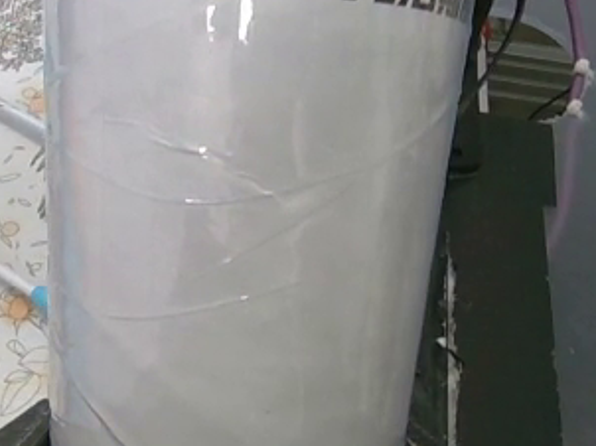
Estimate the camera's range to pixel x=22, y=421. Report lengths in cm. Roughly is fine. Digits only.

12

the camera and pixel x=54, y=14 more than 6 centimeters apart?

yes

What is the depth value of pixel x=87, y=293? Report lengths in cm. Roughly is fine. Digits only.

10

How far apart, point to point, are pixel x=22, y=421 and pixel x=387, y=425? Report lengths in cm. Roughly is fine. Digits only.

6

